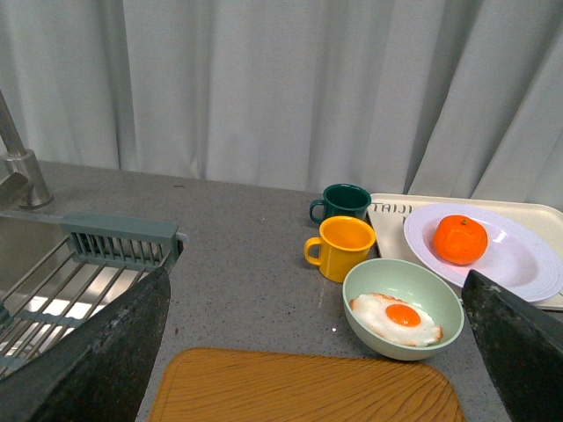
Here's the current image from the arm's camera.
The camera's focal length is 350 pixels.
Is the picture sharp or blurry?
Sharp and clear
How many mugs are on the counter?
Two mugs
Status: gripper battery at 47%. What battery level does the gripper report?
The gripper reports a battery level of 47%.
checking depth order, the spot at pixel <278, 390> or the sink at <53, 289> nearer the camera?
the spot at pixel <278, 390>
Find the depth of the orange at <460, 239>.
around 50.9 centimeters
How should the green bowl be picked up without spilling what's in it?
Grip the rim and keep it level
